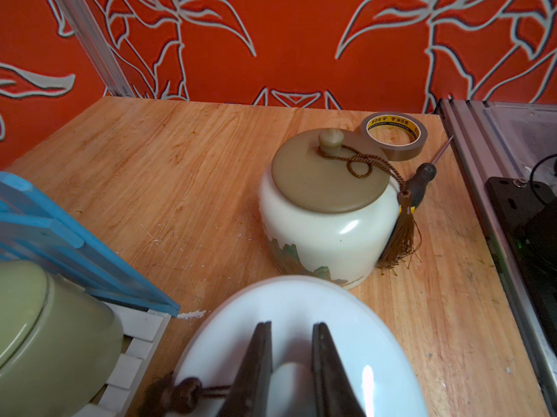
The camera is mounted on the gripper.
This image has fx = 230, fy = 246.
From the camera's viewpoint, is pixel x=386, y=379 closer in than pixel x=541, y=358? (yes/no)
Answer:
Yes
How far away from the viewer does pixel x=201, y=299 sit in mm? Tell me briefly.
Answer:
Maybe 240 millimetres.
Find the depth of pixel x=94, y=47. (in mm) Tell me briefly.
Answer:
That's 514 millimetres.
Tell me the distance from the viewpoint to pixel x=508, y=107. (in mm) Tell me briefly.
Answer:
406 millimetres, roughly.
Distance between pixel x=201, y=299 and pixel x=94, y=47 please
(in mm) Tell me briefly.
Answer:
Around 588 millimetres, point to point.
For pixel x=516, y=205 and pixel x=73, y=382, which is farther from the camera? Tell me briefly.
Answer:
I'd go with pixel x=516, y=205.
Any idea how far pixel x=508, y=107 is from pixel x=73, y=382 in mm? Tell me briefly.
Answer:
Straight line: 671 millimetres.
